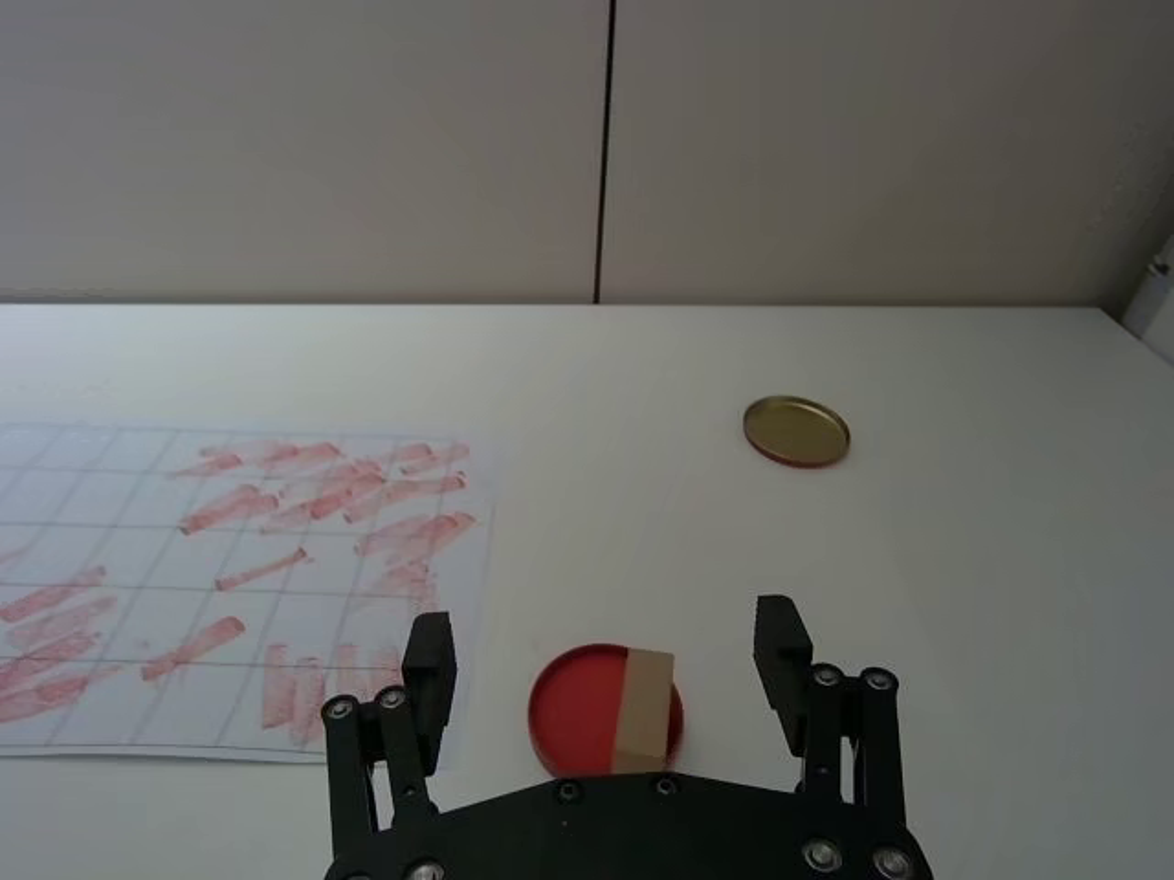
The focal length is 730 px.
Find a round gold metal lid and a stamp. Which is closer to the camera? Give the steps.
Round gold metal lid: at (797, 431), depth ≈ 44.8 cm
Stamp: at (641, 710), depth ≈ 25.4 cm
Compare the depths: 25.4 < 44.8
Answer: stamp
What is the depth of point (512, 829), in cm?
10.8
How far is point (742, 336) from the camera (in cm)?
53.0
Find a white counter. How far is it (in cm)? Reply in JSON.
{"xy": [952, 589], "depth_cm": 36.2}
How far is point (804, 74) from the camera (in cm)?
46.7
